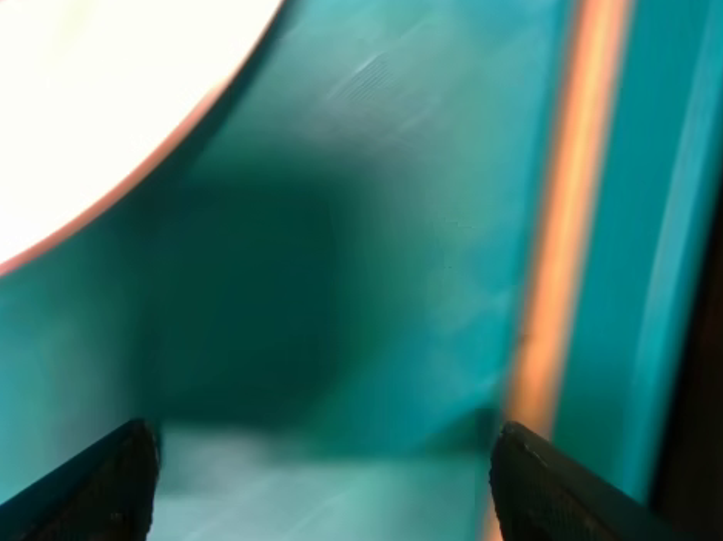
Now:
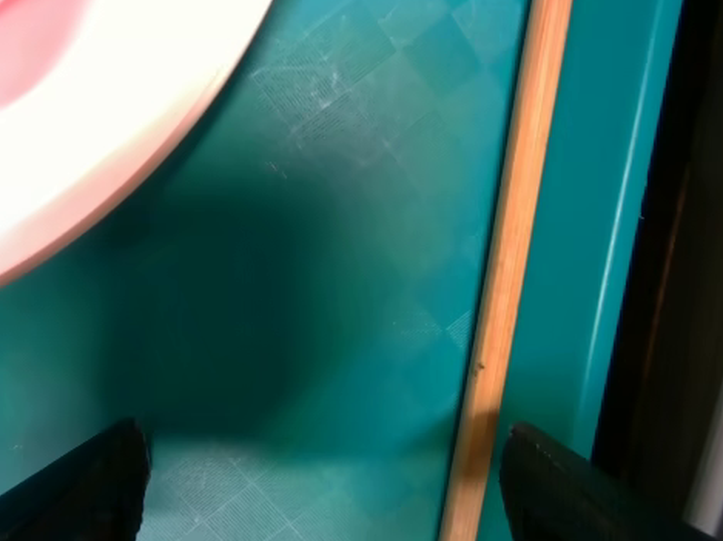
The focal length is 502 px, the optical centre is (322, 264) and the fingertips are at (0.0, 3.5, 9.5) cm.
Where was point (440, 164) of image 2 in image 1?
[483, 125]
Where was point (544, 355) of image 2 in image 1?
[596, 338]
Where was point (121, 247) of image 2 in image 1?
[151, 221]
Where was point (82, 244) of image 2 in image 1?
[109, 219]
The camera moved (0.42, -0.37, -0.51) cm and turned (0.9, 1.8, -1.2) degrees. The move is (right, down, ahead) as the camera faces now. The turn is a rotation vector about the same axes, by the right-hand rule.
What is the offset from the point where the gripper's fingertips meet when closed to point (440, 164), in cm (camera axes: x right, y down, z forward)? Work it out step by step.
Match in image 1: (483, 125)
Lens distortion: small
With the camera's turn undone = (483, 125) rotated by (-0.9, -1.8, 1.2) degrees = (468, 138)
Disparity in x = 468 - 440 = 28 px
Pixels from centre = 468 - 322 = 146 px
Depth = (focal length · move right - pixels from centre · move ahead) / disparity = (502 · 0.42 - 146 · (-0.51)) / 28 = (210.84 - (-74.46)) / 28 = 285.3 / 28 = 10.2 cm
Right of the camera = (x - centre x) · depth / focal length = (440 - 322) · 10.2 / 502 = 2.4 cm
Down from the camera = (y - centre y) · depth / focal length = (164 - 264) · 10.2 / 502 = -2.0 cm
From the fingertips = (right, down, depth) - fingertips = (2.4, -2.0, 10.2) - (0.0, 3.5, 9.5) = (2.4, -5.5, 0.7) cm
Would closing now pinch that exact spot? no
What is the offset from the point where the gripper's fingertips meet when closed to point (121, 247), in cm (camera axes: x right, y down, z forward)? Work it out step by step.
Match in image 1: (151, 221)
Lens distortion: small
With the camera's turn undone = (151, 221) rotated by (-0.9, -1.8, 1.2) degrees = (134, 225)
Disparity in y = 225 - 247 = -22 px
Pixels from centre = 225 - 264 = -39 px
Depth = (focal length · move down - pixels from centre · move ahead) / disparity = (502 · (-0.37) - (-39) · (-0.51)) / (-22) = (-185.74 - 19.89) / (-22) = -205.63 / (-22) = 9.3 cm
Right of the camera = (x - centre x) · depth / focal length = (121 - 322) · 9.3 / 502 = -3.7 cm
Down from the camera = (y - centre y) · depth / focal length = (247 - 264) · 9.3 / 502 = -0.3 cm
From the fingertips = (right, down, depth) - fingertips = (-3.7, -0.3, 9.3) - (0.0, 3.5, 9.5) = (-3.7, -3.8, -0.2) cm
Would closing now pinch that exact spot? no
